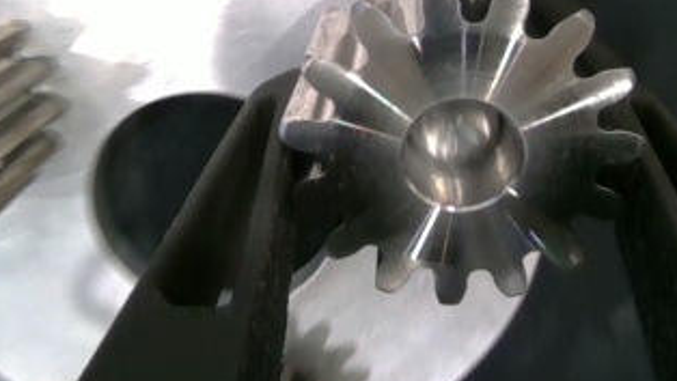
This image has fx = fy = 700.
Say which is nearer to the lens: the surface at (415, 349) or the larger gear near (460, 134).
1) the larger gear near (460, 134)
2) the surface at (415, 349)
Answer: 1
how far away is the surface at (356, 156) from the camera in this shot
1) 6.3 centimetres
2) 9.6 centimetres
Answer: 2
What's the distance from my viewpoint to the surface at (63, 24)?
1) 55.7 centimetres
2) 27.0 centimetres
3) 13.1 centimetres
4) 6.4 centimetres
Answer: 3
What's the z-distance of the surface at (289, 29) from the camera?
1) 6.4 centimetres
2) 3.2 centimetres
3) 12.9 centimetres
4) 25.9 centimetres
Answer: 3
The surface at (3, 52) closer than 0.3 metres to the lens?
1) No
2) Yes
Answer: 2
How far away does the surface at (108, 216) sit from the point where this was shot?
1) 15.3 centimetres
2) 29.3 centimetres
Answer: 1
